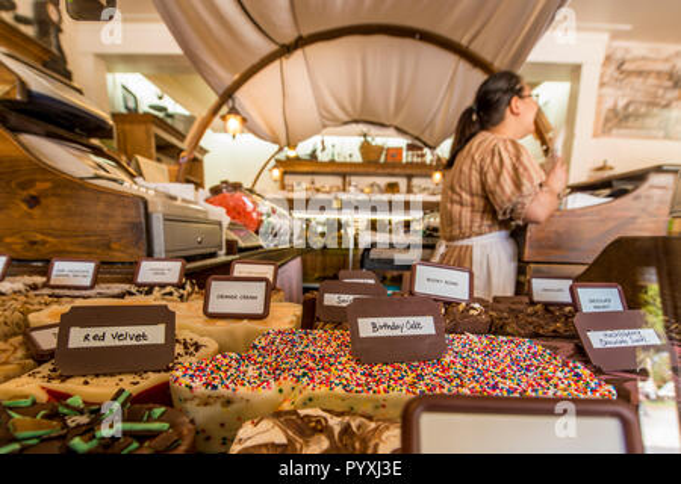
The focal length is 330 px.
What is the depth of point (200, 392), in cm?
22.7
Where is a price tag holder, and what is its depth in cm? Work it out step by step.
Position in the image: (518, 425)
Edge pixels: (403, 422), (639, 428)
Size in the image = √((639 − 403)² + (428 − 422)²) = 236 px
Physical size ≈ 10.7 cm
Distance from the camera = focal length × physical size ÷ size in the image = 330 × 10.7 ÷ 236 = 15.0 cm
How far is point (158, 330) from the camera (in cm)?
25.5
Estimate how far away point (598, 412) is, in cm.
14.9
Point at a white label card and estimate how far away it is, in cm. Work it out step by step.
Position in the image: (117, 336)
Edge pixels: (68, 338), (164, 333)
Size in the image = √((164 − 68)² + (338 − 333)²) = 96 px
Physical size ≈ 7.1 cm
Distance from the camera = focal length × physical size ÷ size in the image = 330 × 7.1 ÷ 96 = 24.4 cm
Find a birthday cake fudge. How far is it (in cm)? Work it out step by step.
Position in the image: (360, 384)
Edge pixels: (173, 390), (612, 387)
Size in the image = √((612 − 173)² + (390 − 387)²) = 439 px
Physical size ≈ 32.3 cm
Distance from the camera = focal length × physical size ÷ size in the image = 330 × 32.3 ÷ 439 = 24.3 cm
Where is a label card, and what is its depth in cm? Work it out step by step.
Position in the image: (115, 339)
Edge pixels: (58, 345), (174, 335)
Size in the image = √((174 − 58)² + (345 − 335)²) = 116 px
Physical size ≈ 8.7 cm
Distance from the camera = focal length × physical size ÷ size in the image = 330 × 8.7 ÷ 116 = 24.7 cm
